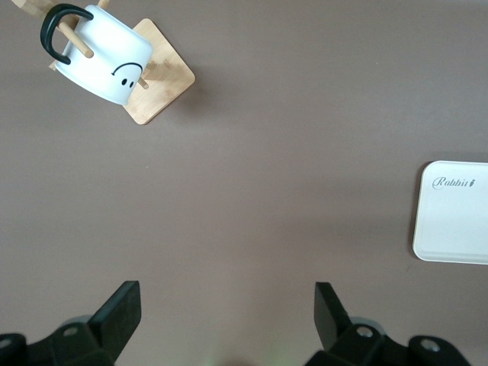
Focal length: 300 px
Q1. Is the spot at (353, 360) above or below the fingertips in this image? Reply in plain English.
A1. The spot at (353, 360) appears below the fingertips in the image.

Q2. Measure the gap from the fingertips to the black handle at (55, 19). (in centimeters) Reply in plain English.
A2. From the end effector fingertips to the black handle at (55, 19) it is 33.8 centimeters.

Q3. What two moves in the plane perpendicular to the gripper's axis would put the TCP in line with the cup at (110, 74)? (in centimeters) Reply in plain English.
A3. The sideways and vertical offset from the gripper's axis to the cup at (110, 74) is 15.2 centimeters left and 17.9 centimeters up.

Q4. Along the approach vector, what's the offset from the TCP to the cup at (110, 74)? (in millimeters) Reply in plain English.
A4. Counting only the direction the gripper points, the cup at (110, 74) is ahead of the jaw tips by 202 millimeters.

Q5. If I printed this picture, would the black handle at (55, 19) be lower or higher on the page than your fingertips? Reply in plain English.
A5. In the picture, the black handle at (55, 19) appears higher than the fingertips.

